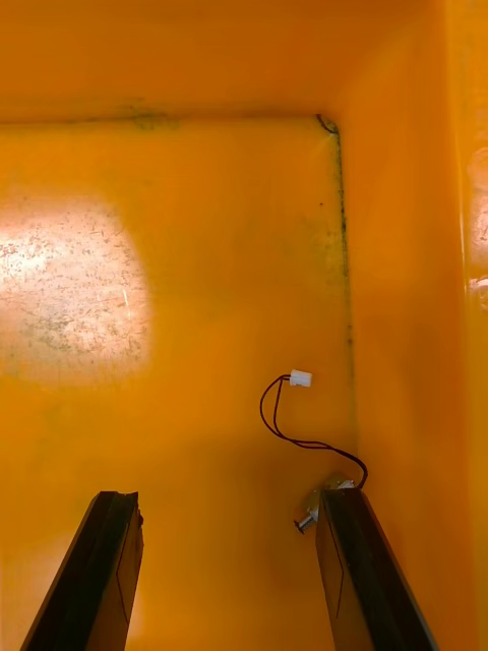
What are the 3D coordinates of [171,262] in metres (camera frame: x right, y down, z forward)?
(-0.025, -0.021, 0.160)

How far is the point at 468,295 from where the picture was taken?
0.340 feet

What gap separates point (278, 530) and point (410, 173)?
0.146m

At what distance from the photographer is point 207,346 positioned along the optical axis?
0.163 m

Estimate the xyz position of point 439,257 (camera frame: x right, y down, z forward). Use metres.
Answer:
(0.058, -0.016, 0.112)

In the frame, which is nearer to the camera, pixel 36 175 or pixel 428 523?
pixel 428 523

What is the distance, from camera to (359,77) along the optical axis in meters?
0.138

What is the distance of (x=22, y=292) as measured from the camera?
0.155 meters

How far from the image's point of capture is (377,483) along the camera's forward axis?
0.513 feet

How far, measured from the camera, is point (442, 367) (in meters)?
0.114

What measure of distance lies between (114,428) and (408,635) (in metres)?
0.122

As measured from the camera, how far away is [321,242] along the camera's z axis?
166 mm

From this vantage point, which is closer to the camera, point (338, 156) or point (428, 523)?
point (428, 523)

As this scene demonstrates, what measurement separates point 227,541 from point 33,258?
139 millimetres

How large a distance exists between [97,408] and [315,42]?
150 millimetres

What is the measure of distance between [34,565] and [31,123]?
0.174 meters

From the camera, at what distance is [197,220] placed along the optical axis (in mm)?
161

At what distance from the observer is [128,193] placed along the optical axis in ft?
0.518

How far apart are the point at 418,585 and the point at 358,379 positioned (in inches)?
2.90

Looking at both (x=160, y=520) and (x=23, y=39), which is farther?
(x=160, y=520)

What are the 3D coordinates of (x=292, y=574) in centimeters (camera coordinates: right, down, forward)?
(2.5, 11.0, 16.9)
